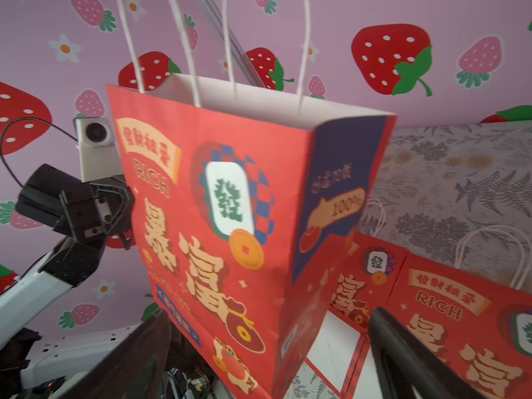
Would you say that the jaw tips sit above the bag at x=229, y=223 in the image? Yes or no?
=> No.
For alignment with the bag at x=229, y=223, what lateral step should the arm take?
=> Left: 2.4 centimeters.
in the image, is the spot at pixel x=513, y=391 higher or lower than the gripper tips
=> Lower.
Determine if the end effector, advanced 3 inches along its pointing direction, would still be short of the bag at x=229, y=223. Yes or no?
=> No.
